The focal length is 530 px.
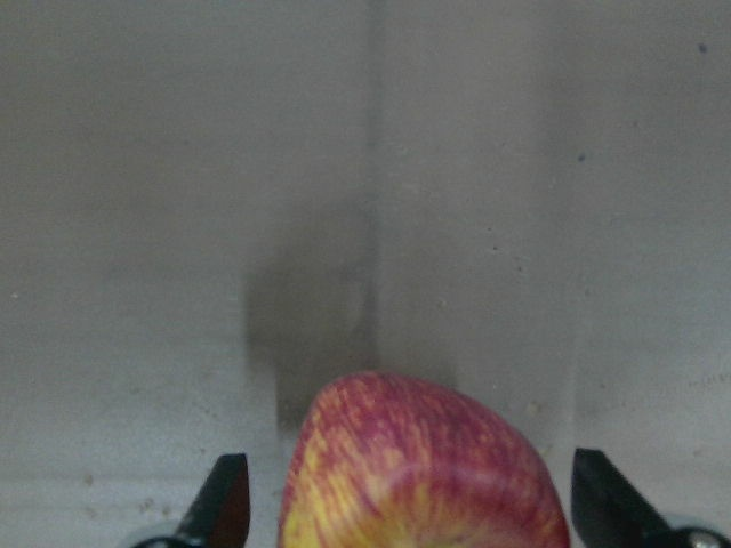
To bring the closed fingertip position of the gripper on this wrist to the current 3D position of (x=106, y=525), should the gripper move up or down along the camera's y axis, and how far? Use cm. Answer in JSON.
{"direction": "down", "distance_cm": 2.3}

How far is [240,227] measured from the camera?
0.161m

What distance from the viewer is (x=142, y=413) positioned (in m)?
0.166

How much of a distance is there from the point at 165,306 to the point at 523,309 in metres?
0.111

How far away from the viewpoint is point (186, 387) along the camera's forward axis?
0.543 feet

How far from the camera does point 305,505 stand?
111mm

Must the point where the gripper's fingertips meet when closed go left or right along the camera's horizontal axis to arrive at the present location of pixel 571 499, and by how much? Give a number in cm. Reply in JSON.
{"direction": "right", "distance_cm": 4.4}

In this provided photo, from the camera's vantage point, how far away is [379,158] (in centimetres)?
16.0

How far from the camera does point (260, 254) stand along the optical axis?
16.2 cm

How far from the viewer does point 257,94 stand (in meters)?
0.157

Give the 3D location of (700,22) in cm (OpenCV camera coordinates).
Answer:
(10.0, -7.6, 15.8)

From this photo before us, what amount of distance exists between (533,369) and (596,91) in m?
0.087

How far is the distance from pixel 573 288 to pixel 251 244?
10.1 cm

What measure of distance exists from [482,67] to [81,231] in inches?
5.12

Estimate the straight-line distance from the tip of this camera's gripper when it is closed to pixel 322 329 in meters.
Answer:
0.049

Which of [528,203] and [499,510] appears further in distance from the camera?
[528,203]

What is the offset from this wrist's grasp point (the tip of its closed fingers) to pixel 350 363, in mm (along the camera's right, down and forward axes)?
(-18, -30, 5)

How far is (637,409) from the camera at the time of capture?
0.558 ft

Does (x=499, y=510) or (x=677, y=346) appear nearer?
(x=499, y=510)

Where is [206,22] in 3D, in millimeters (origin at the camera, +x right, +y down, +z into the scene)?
(-47, -74, 155)

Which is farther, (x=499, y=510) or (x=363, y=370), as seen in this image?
(x=363, y=370)

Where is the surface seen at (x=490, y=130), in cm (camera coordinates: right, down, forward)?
(3.7, -4.4, 16.0)

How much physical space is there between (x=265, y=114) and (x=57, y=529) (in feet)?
0.484

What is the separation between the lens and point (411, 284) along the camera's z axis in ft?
0.538

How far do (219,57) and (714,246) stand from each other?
162 millimetres
